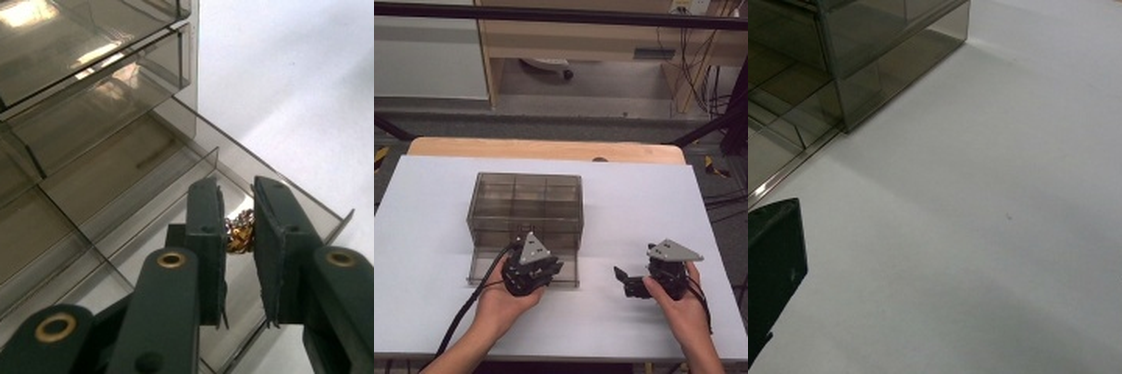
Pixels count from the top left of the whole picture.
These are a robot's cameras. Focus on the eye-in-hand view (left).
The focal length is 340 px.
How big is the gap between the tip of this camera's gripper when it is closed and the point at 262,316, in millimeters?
53

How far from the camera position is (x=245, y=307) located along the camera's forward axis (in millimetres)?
138

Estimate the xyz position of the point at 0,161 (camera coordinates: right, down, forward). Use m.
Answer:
(-0.058, -0.008, 0.108)

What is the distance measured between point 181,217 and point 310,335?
0.097m

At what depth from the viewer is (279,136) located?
193mm

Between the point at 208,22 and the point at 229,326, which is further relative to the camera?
the point at 208,22

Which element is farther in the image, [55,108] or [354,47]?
[354,47]

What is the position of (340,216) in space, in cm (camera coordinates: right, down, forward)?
(7.6, 1.4, 16.3)

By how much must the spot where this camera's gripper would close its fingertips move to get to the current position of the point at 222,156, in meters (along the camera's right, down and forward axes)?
(0.005, -0.024, 0.071)

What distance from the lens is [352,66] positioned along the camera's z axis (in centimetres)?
23.3

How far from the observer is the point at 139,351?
48 millimetres

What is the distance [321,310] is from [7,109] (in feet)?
0.323

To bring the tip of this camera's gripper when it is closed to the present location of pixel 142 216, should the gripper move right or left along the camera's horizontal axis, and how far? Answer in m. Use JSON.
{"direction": "left", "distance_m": 0.035}

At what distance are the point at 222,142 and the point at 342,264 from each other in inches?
5.19

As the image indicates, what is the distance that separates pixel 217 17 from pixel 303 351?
0.241m

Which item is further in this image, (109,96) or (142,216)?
(142,216)

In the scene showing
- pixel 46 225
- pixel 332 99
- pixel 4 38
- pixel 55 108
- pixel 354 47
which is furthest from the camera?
pixel 354 47

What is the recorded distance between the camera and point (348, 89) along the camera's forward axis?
21.8cm

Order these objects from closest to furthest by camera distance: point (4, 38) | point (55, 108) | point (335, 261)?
point (335, 261)
point (4, 38)
point (55, 108)

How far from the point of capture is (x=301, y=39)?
0.251 metres

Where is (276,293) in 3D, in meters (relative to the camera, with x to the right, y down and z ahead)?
(0.020, 0.024, 0.074)

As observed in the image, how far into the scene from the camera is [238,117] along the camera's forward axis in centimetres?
20.2

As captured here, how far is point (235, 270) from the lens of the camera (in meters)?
0.147

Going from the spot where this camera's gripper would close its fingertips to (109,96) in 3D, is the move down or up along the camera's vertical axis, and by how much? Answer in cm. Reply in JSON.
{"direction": "up", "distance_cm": 4.1}

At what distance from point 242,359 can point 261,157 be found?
0.101 meters

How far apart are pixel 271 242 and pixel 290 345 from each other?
0.247 feet

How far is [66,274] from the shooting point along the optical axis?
0.146 meters
